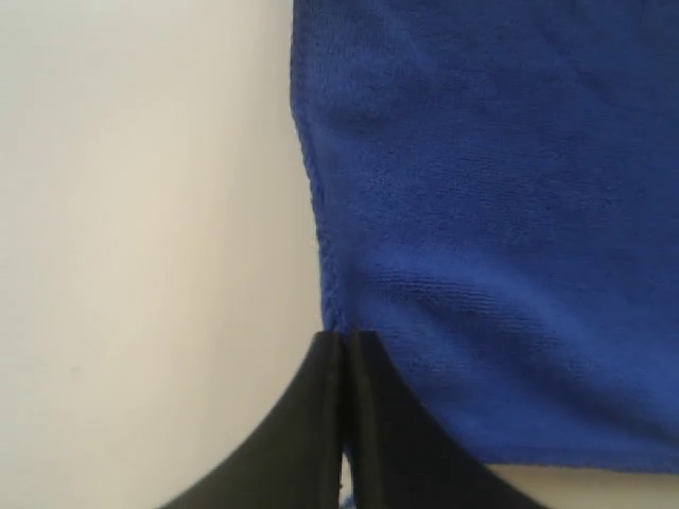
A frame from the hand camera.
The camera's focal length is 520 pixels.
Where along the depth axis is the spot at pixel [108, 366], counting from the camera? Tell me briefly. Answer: Close to 0.164 m.
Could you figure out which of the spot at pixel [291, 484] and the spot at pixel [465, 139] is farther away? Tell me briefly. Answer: Probably the spot at pixel [465, 139].
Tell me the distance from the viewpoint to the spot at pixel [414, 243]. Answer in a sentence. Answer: The depth is 0.152 m.
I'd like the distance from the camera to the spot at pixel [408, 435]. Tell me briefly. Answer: Estimated at 0.076 m.
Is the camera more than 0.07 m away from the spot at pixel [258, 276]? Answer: Yes.
